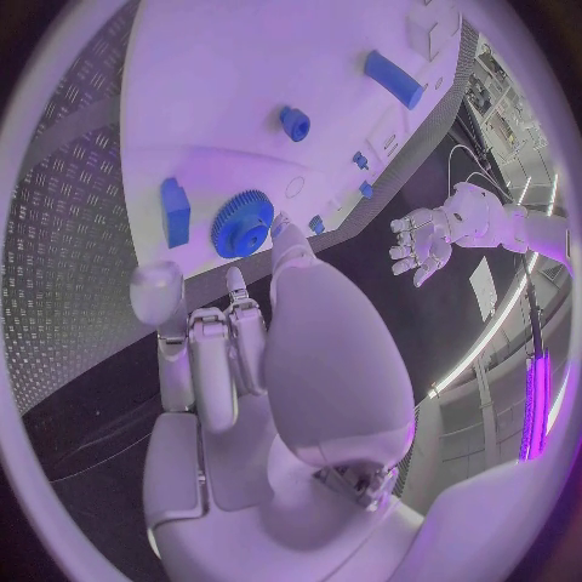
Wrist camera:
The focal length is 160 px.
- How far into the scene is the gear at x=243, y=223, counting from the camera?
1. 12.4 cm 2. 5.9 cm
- 1
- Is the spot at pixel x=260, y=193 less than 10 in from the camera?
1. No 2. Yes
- 2
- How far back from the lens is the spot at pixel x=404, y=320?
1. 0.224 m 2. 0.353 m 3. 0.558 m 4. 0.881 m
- 4
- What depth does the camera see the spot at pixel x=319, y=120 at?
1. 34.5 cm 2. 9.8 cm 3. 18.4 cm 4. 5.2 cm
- 2
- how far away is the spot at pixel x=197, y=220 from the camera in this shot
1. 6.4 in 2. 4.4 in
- 2
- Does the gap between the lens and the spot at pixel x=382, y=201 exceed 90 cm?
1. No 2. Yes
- 1
